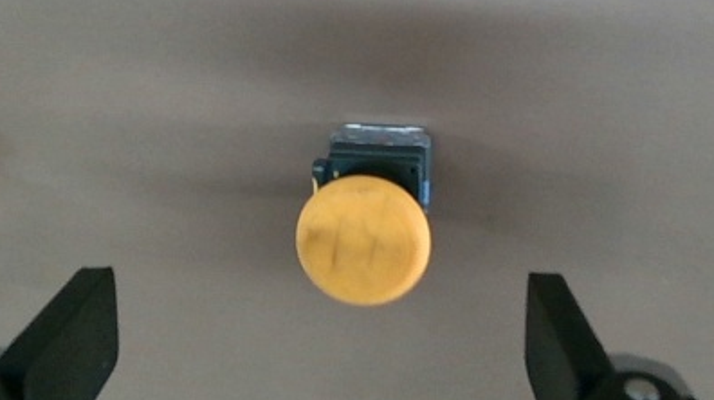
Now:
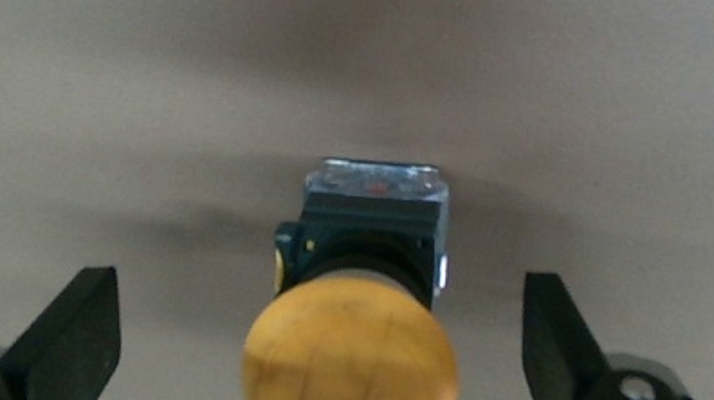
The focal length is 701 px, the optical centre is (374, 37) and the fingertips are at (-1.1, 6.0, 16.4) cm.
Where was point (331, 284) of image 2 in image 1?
[349, 181]
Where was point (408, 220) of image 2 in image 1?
[401, 156]
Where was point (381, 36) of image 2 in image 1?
[380, 38]
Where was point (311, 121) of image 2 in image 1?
[331, 99]
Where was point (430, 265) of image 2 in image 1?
[416, 183]
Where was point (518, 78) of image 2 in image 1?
[480, 64]
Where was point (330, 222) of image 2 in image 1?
[349, 159]
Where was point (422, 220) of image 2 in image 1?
[411, 156]
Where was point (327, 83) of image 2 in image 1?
[343, 72]
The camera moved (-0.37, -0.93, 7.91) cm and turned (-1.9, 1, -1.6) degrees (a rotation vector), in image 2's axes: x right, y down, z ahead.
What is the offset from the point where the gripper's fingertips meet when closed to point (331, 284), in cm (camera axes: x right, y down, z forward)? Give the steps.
Same point in image 1: (349, 181)
Lens distortion: small
With the camera's turn undone = (349, 181) rotated by (1.9, -1, 1.6) degrees = (333, 156)
Parallax in y = 156 - 284 = -128 px
Pixels from centre = 156 - 37 = 119 px
Depth = (focal length * move down - pixels from centre * move ahead) / parallax = (701 * (-0.93) - 119 * 7.91) / (-128) = (-651.93 - 941.29) / (-128) = -1593.22 / (-128) = 12.4 cm
Right of the camera = (x - centre x) * depth / focal length = (331 - 374) * 12.4 / 701 = -0.8 cm
Down from the camera = (y - centre y) * depth / focal length = (284 - 37) * 12.4 / 701 = 4.4 cm
From the fingertips = (right, down, depth) - fingertips = (-0.8, 4.4, 12.4) - (-1.1, 6.0, 16.4) = (0.3, -1.6, -4.0) cm
Would the fingertips close on that exact spot? no
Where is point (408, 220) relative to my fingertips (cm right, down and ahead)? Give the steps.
Same point in image 1: (401, 156)
Lens distortion: small
With the camera's turn undone = (401, 156) rotated by (1.9, -1, 1.6) degrees = (386, 133)
Parallax in y = 133 - 220 = -87 px
Pixels from centre = 133 - 37 = 96 px
Depth = (focal length * move down - pixels from centre * move ahead) / parallax = (701 * (-0.93) - 96 * 7.91) / (-87) = (-651.93 - 759.36) / (-87) = -1411.29 / (-87) = 16.2 cm
Right of the camera = (x - centre x) * depth / focal length = (408 - 374) * 16.2 / 701 = 0.8 cm
Down from the camera = (y - centre y) * depth / focal length = (220 - 37) * 16.2 / 701 = 4.2 cm
From the fingertips = (right, down, depth) - fingertips = (0.8, 4.2, 16.2) - (-1.1, 6.0, 16.4) = (1.9, -1.8, -0.2) cm
Would the fingertips close on that exact spot? maybe
